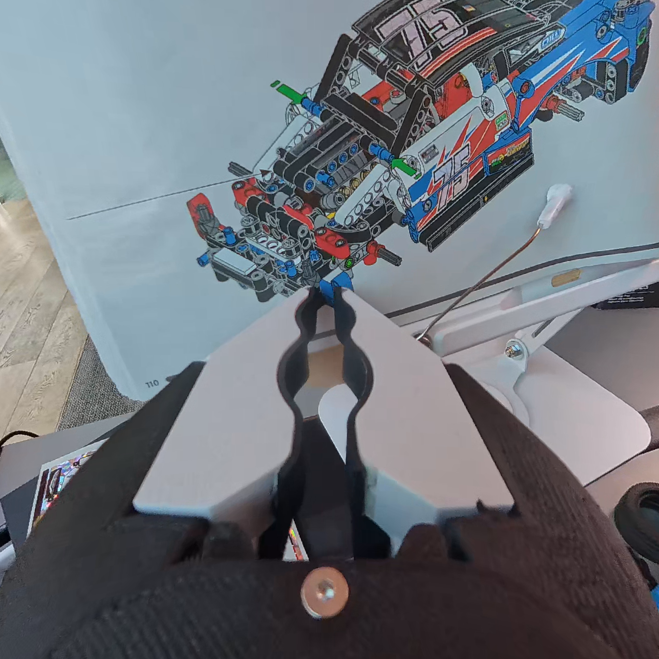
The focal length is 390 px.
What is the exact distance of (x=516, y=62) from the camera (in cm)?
14.3

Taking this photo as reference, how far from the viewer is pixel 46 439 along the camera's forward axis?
0.35m

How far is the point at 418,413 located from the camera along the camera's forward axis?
82mm

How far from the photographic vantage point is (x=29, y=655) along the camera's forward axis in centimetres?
4.8

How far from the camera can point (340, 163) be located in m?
0.14

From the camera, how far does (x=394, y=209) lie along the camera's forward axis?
0.15 meters

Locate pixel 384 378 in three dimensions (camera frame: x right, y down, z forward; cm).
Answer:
(1.3, 1.1, 9.1)

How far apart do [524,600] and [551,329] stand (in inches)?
11.87

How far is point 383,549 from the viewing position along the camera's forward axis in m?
0.25

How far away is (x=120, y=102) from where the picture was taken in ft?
0.41

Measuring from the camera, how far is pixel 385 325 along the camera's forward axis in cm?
11.0

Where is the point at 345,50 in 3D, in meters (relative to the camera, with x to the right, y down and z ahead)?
(0.006, -0.096, 0.133)

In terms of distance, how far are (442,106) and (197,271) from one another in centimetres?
10.9

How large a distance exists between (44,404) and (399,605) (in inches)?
64.77

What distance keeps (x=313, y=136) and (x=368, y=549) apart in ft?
0.81

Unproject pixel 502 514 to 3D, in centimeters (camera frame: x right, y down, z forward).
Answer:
(2.8, 3.0, 6.4)

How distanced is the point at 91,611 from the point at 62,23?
15.7 cm

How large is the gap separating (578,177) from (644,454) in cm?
23.8
